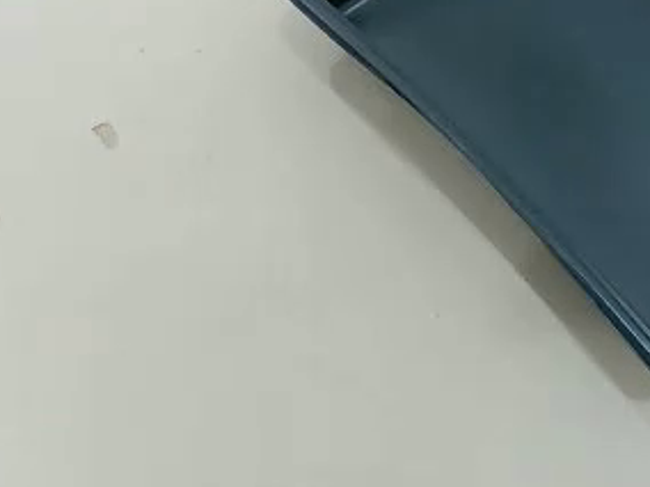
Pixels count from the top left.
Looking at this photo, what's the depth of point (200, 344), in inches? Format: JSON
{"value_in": 10.8}

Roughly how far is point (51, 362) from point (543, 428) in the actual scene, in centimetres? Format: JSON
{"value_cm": 17.0}

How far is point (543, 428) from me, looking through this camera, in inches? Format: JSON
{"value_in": 10.0}

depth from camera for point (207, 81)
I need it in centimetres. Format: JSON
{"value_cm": 30.2}

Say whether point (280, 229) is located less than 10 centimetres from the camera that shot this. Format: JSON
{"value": false}

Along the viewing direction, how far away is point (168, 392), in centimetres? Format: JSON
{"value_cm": 27.2}

